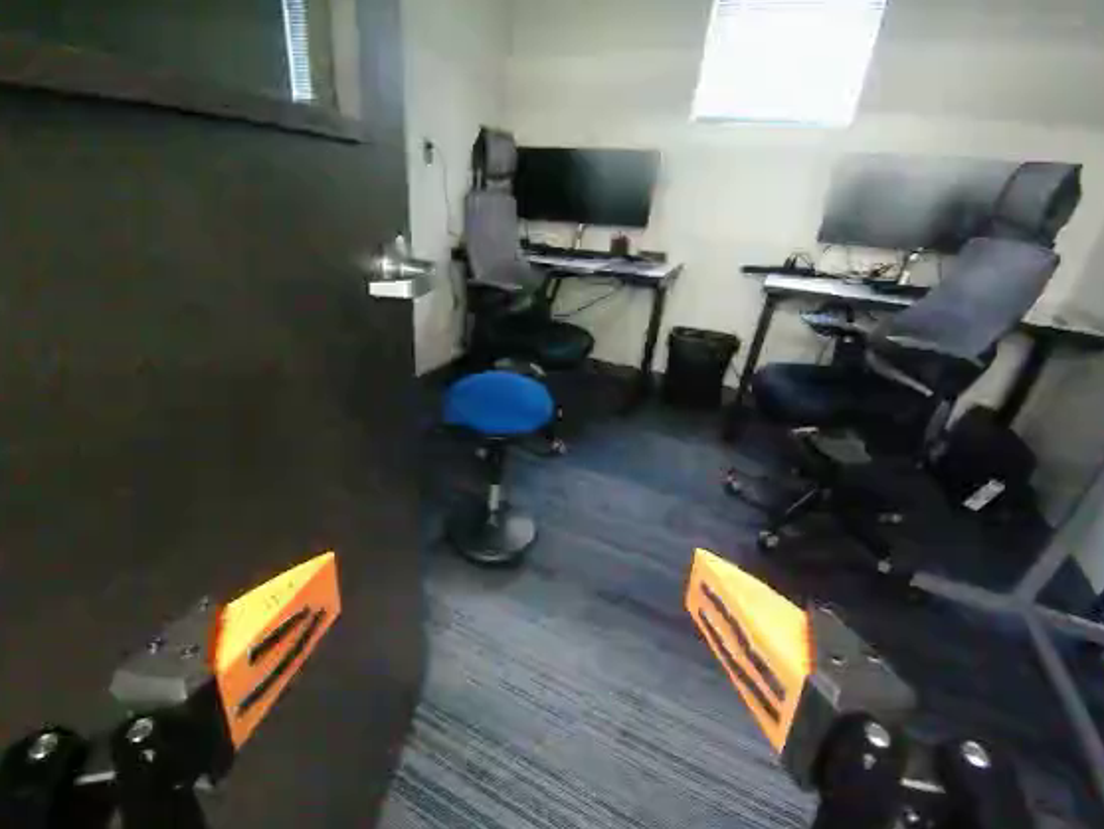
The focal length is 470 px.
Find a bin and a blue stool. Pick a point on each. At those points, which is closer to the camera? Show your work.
Bin: pixel (701, 365), depth ≈ 262.7 cm
Blue stool: pixel (499, 406), depth ≈ 133.1 cm
Compare the depths: 133.1 < 262.7
Closer: blue stool
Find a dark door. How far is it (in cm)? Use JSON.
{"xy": [111, 398], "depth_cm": 28.4}
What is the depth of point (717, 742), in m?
1.087
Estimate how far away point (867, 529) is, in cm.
175.9
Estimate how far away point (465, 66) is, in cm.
238.1
